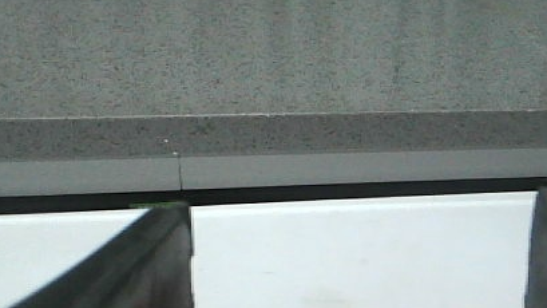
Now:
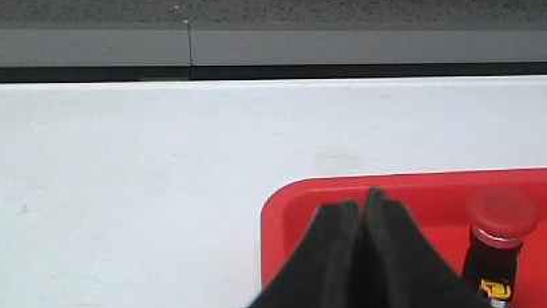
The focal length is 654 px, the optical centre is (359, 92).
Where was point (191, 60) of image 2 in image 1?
[181, 185]
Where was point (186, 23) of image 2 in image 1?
[176, 154]
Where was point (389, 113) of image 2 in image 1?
[379, 243]
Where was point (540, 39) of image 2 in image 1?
[531, 158]
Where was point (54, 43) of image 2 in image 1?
[43, 176]
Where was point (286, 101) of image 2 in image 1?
[276, 230]
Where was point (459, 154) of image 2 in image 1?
[449, 296]
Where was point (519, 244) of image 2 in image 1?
out of view
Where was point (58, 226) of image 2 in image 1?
out of view
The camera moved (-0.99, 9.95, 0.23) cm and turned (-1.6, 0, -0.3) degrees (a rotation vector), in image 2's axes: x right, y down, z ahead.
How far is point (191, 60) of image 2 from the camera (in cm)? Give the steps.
Same point in image 1: (181, 185)
Lens distortion: small
Without the rotation = (181, 185) rotated by (1.6, 0, 0.3) degrees = (181, 166)
Shift in y = 166 - 60 = 106 px
Pixels from centre = 166 - 92 = 74 px
Depth = (focal length × move down - pixels from centre × move ahead) / shift = (654 × 9.95 - 74 × 0.23) / 106 = (6507.3 - 17.02) / 106 = 6490.28 / 106 = 61.2 cm
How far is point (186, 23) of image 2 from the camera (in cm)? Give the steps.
Same point in image 1: (176, 154)
Lens distortion: small
Without the rotation = (176, 154) rotated by (1.6, 0, 0.3) degrees = (176, 135)
Shift in y = 135 - 23 = 112 px
Pixels from centre = 135 - 92 = 43 px
Depth = (focal length × move down - pixels from centre × move ahead) / shift = (654 × 9.95 - 43 × 0.23) / 112 = (6507.3 - 9.89) / 112 = 6497.41 / 112 = 58.0 cm
